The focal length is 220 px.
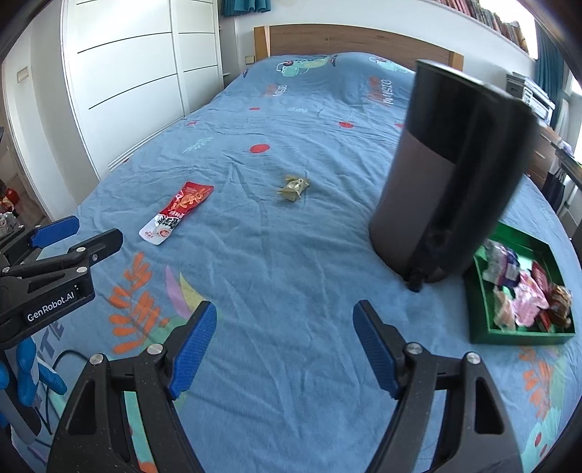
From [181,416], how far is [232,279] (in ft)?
0.53

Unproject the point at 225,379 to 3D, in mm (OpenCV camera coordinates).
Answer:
(-54, 124, 174)

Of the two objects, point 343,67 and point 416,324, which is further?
point 343,67

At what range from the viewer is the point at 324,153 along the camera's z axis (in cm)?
42.5

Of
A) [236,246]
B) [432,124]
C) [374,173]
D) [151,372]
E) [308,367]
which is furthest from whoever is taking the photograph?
[374,173]

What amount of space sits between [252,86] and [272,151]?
89.9 cm

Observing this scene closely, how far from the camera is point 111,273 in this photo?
25.6cm

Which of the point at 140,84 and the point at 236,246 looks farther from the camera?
the point at 140,84

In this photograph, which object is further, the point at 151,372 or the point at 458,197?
the point at 458,197

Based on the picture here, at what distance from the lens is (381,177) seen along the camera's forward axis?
1.213ft

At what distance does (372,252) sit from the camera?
266 mm

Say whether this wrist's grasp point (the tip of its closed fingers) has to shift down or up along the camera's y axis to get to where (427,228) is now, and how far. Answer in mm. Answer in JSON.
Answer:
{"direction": "up", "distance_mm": 52}

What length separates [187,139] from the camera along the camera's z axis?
0.56 metres

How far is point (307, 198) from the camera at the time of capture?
0.33 meters

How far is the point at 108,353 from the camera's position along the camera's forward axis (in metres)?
0.18

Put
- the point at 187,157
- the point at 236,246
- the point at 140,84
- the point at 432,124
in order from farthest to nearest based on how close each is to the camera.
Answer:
the point at 140,84 → the point at 187,157 → the point at 236,246 → the point at 432,124

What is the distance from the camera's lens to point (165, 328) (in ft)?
0.68

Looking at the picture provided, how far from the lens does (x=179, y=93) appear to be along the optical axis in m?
1.03

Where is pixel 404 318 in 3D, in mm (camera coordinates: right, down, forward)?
(126, 78, 202)

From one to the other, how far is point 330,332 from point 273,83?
1259 mm

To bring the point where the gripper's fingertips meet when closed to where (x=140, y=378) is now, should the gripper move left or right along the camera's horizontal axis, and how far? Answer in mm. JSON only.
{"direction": "left", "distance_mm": 50}

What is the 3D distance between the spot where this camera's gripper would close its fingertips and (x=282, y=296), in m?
0.10

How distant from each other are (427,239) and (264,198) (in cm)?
23.8

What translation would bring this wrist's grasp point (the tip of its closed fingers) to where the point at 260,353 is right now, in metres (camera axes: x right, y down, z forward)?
(-0.024, 0.066, 0.062)

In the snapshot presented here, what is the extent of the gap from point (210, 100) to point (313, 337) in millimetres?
1745

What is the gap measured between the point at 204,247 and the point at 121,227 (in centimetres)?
19.5

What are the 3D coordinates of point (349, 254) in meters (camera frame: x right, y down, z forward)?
(0.078, 0.013, 0.264)
